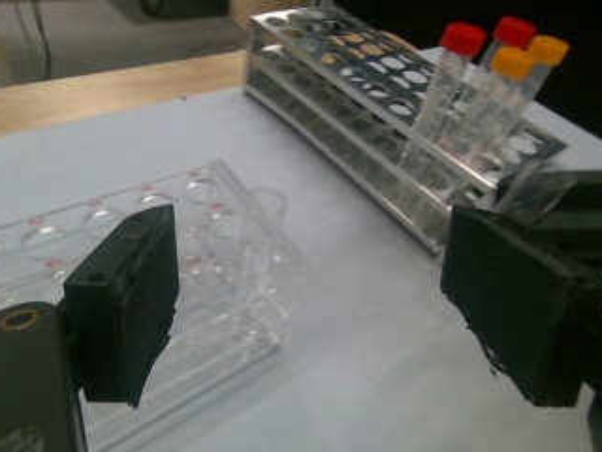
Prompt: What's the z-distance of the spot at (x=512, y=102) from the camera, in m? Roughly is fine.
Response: 0.29 metres

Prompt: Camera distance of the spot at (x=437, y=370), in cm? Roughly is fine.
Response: 24 centimetres

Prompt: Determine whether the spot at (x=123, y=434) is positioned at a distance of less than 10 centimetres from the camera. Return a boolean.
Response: false

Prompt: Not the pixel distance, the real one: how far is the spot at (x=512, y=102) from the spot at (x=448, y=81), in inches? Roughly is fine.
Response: 3 inches

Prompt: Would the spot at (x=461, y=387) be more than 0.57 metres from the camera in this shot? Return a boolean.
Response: false

